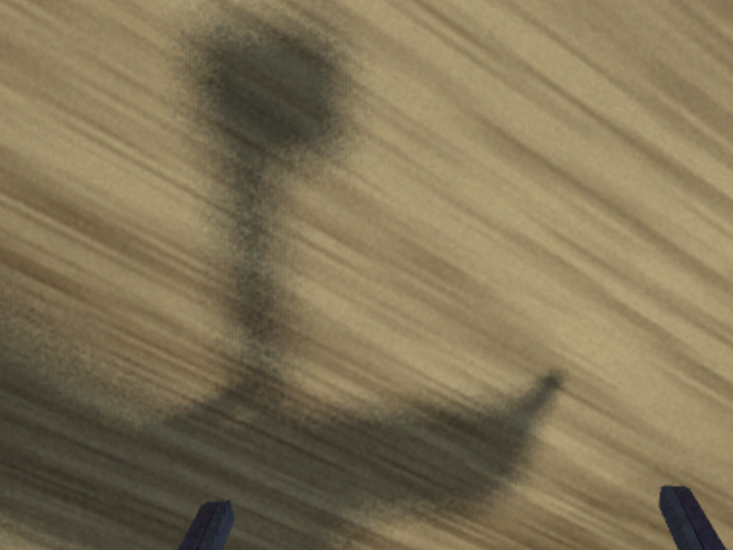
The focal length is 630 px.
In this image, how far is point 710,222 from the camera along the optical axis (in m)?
0.170

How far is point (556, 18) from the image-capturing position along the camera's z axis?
15.3cm

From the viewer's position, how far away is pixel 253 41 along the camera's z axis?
0.163m

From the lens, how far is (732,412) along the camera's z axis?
0.194m

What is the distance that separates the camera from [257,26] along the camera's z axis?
0.162 metres

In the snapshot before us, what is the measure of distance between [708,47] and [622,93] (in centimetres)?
2.4

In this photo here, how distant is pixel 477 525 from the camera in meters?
0.223

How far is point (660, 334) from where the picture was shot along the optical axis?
0.608 feet

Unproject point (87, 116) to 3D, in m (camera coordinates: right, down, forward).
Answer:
(-0.071, -0.040, 0.175)

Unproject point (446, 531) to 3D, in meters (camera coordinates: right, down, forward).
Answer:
(0.030, 0.095, 0.225)

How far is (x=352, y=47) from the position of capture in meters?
0.161

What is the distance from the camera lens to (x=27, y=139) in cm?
17.9

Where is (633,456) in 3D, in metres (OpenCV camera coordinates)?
(0.093, 0.063, 0.205)
